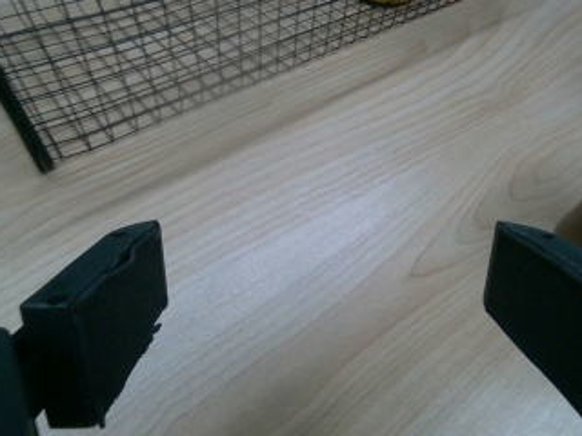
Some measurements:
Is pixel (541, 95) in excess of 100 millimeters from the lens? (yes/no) Yes
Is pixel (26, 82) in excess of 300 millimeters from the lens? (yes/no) No
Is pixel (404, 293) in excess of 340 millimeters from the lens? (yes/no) No
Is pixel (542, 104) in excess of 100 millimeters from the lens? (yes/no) Yes
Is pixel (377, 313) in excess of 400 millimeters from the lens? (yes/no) No
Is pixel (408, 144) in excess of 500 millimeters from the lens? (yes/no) No
